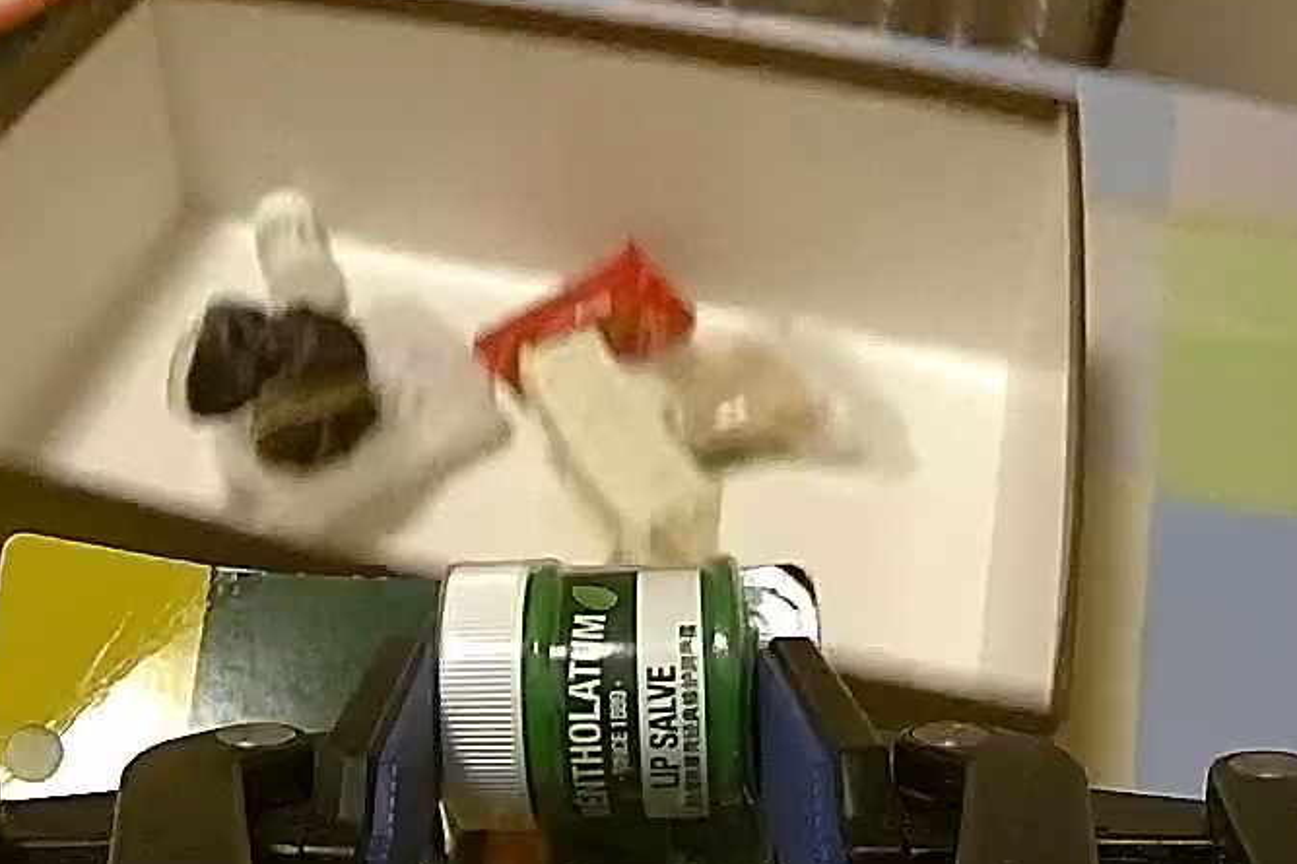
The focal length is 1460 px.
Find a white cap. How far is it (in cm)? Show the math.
Pixel: (480, 641)
Opposite edges: (485, 830), (487, 566)
Size in pixels = sqrt((487 - 485)^2 + (830 - 566)^2) = 264 px
Physical size: about 2.7 cm
Depth = focal length * physical size / size in pixels = 1460 * 2.7 / 264 = 14.9 cm
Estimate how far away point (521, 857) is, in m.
0.141
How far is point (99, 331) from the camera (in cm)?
52.3
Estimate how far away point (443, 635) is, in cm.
13.9
